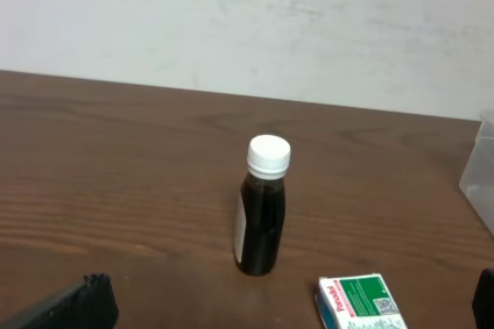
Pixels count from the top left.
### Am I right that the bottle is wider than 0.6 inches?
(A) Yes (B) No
(A) Yes

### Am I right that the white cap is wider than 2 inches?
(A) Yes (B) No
(B) No

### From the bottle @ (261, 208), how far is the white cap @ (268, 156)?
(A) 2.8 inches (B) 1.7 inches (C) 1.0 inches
(B) 1.7 inches

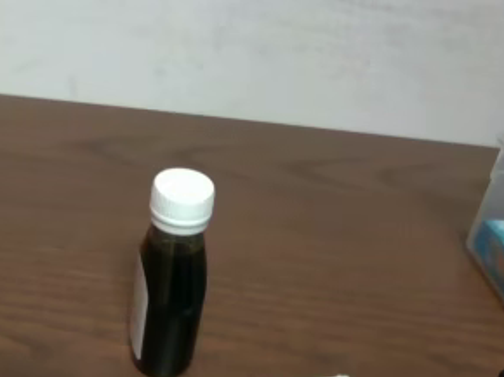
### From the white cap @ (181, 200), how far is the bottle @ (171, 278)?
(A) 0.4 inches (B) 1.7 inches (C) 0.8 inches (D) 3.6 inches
(B) 1.7 inches

